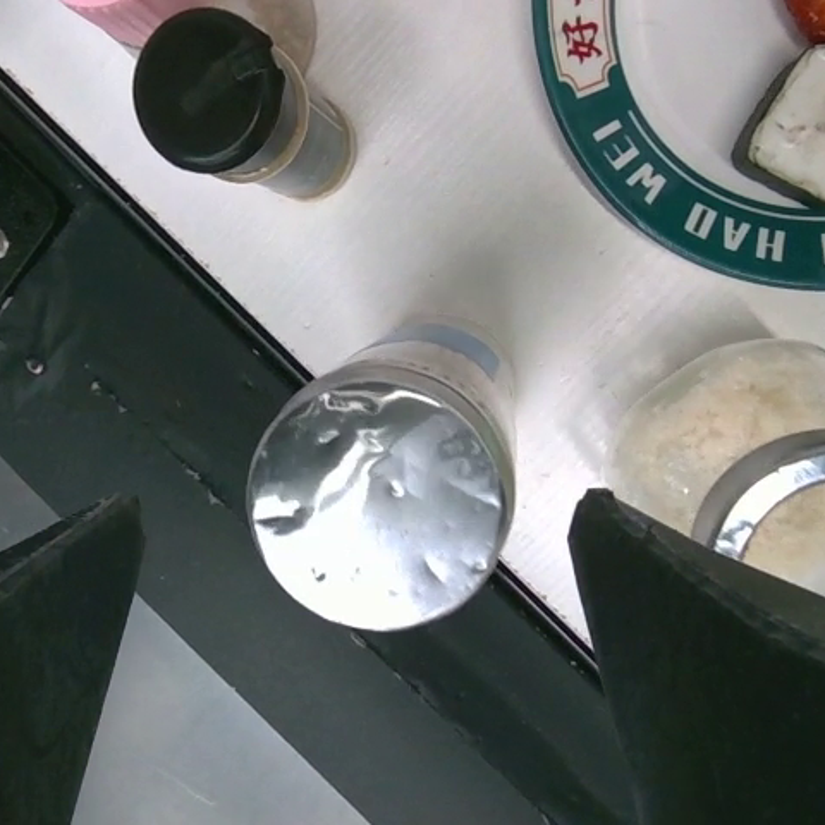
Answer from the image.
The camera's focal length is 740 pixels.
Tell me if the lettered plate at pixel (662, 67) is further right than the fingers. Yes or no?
yes

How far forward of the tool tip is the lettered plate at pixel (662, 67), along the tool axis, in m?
about 0.177 m

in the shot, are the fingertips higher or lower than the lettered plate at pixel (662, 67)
lower

